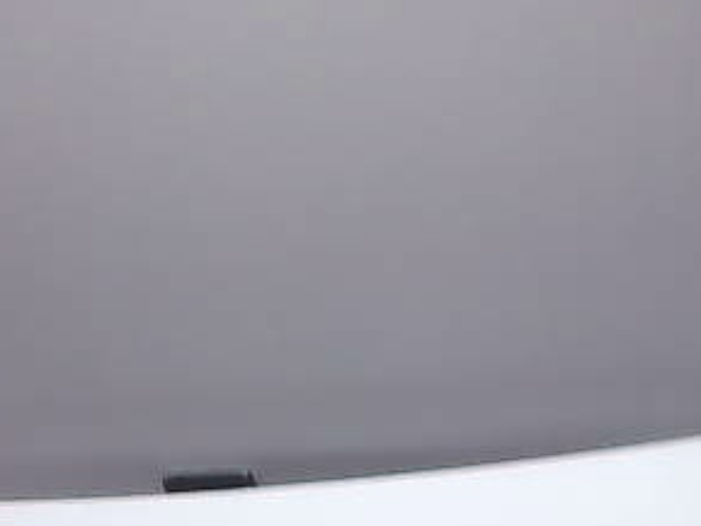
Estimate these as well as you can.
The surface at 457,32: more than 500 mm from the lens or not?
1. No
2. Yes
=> 2. Yes
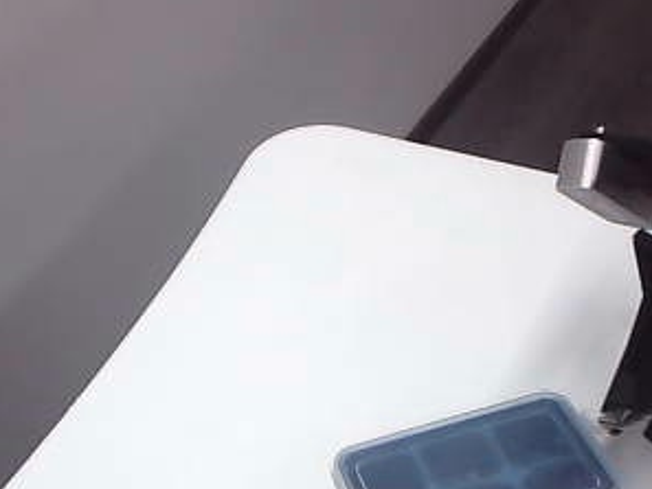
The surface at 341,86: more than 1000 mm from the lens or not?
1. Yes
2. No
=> 1. Yes
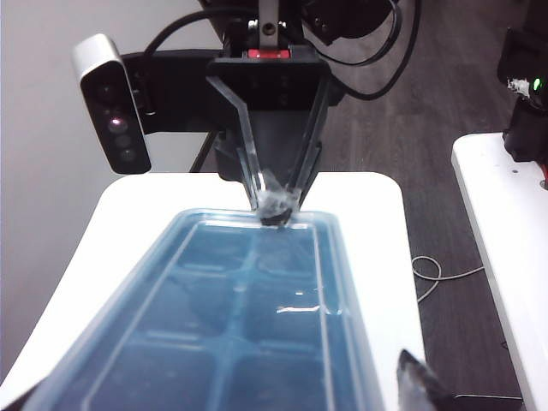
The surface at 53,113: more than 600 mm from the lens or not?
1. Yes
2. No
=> 1. Yes
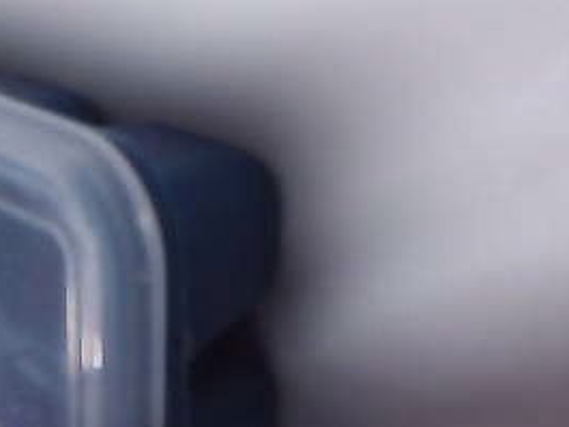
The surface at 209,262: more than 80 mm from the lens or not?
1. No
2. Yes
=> 2. Yes
